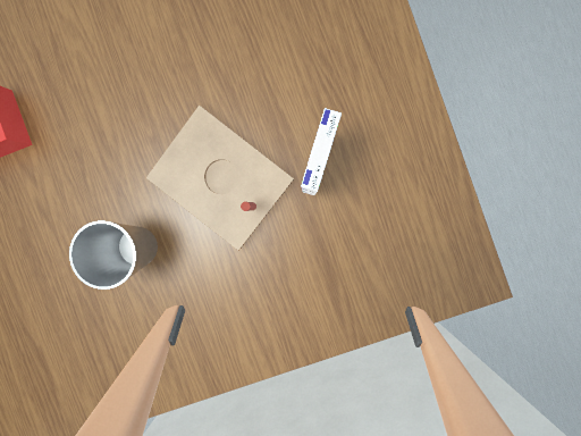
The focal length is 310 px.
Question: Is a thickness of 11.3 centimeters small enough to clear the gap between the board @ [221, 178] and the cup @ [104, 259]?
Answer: no

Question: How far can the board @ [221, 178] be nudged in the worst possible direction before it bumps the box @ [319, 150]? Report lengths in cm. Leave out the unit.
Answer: 1.6

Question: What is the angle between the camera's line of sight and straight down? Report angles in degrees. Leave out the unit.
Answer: 4

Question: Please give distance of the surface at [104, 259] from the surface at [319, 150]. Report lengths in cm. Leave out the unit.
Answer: 32.6

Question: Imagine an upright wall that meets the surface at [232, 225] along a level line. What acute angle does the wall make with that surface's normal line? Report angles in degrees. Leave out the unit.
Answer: 0

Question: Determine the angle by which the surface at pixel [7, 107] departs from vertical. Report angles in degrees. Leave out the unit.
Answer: 0

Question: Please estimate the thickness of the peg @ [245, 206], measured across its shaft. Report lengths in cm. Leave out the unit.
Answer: 1.2

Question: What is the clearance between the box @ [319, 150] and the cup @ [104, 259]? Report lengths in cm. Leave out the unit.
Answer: 21.0

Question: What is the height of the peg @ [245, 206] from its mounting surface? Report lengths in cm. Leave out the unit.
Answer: 5.0

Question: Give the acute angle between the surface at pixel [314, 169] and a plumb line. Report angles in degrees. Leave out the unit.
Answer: 90

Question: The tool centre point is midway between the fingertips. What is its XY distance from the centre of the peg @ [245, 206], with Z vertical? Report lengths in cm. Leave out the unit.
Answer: 8.2

